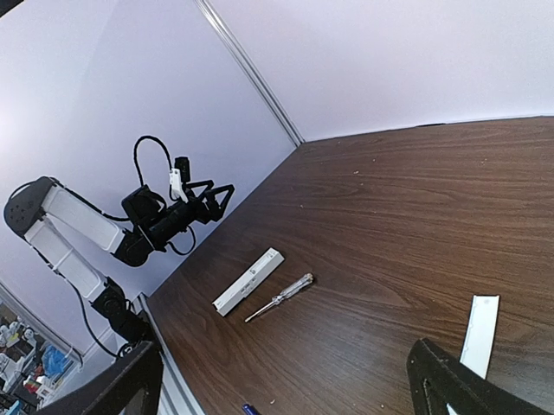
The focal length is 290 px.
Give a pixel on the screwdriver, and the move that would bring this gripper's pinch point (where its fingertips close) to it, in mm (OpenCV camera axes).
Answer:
(279, 297), offset (-5, 88, 348)

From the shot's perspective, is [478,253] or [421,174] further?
[421,174]

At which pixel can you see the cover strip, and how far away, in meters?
(479, 333), 0.227 meters

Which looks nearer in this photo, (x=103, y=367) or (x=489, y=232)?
(x=489, y=232)

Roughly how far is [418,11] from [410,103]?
0.739 ft

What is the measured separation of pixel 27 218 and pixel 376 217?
620 mm

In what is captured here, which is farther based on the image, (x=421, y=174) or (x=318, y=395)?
(x=421, y=174)

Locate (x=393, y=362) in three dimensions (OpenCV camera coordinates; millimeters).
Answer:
(118, 165, 264)

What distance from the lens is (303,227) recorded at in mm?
572

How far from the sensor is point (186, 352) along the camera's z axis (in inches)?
18.01

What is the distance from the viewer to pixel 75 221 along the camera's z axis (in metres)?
0.464

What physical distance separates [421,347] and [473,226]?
0.324 metres

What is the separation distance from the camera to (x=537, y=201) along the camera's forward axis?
0.939ft

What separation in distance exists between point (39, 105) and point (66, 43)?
0.191 metres

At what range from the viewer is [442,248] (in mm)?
340

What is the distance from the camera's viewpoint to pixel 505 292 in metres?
0.241

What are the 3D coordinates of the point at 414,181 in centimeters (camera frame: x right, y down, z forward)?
(23.4, -4.3, 48.2)

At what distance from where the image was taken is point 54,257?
438mm

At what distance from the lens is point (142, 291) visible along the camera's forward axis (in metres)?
0.760
